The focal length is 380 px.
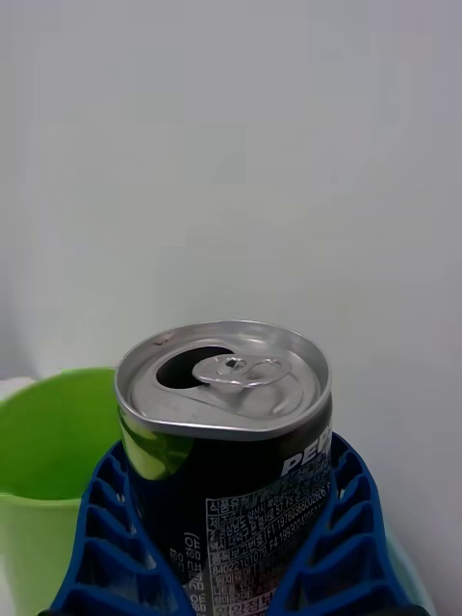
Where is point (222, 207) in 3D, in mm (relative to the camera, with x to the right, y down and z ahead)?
(-3, -75, 273)

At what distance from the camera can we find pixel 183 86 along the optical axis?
10.88 inches

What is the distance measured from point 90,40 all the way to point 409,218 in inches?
13.50

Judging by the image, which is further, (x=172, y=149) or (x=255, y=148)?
(x=172, y=149)

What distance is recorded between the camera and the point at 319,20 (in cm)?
19.5

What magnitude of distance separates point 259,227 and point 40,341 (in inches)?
21.77

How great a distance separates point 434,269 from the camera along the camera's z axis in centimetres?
19.0

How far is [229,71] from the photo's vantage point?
0.243 meters

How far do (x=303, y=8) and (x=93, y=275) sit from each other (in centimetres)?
34.5

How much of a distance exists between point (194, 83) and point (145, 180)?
0.096 metres

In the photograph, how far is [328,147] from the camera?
0.207 meters

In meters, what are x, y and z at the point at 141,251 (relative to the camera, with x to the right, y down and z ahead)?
(-0.082, -0.057, 0.364)

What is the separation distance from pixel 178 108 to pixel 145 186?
0.248 feet

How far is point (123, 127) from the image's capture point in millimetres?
342

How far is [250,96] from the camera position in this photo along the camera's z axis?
9.27 inches

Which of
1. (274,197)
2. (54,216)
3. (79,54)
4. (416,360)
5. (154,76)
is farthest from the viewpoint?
(54,216)

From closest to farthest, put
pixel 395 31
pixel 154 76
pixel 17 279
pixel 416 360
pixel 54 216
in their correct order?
pixel 395 31
pixel 416 360
pixel 154 76
pixel 54 216
pixel 17 279

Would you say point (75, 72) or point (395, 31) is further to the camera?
point (75, 72)

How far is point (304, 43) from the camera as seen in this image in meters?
0.203

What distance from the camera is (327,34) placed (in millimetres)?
194

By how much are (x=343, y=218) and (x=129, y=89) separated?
0.764ft

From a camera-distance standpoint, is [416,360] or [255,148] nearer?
[416,360]

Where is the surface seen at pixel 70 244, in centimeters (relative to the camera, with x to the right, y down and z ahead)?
(-20.0, -8.5, 48.4)
